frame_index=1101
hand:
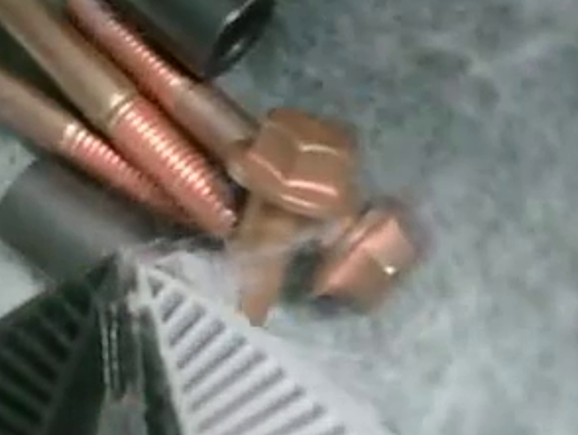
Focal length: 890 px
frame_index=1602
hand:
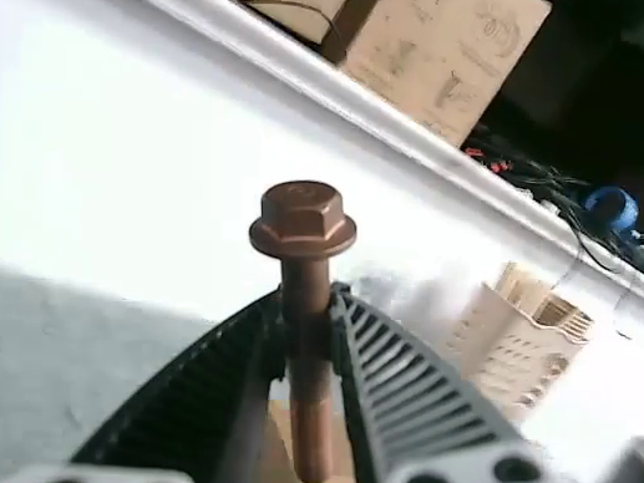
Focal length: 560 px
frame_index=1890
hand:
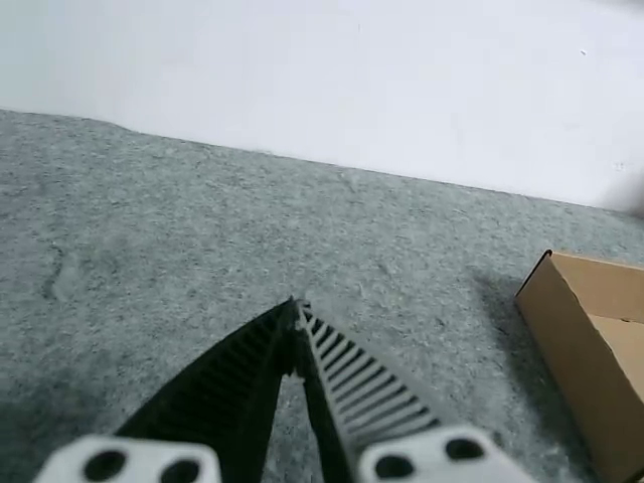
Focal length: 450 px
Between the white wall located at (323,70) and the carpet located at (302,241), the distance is 16.6 centimeters.
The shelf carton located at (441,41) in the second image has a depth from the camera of 53.2 centimeters.
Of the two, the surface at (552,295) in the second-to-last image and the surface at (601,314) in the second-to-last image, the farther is the surface at (601,314) in the second-to-last image.
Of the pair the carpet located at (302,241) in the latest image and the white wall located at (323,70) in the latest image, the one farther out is the white wall.
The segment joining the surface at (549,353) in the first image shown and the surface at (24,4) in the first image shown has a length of 9.9 centimeters.
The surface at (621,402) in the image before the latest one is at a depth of 91.3 centimeters.
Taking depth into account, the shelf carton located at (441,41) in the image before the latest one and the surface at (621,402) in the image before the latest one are 69.2 centimeters apart.
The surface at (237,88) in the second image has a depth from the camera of 45.3 centimeters.
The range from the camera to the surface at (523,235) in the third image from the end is 13.9 centimeters.
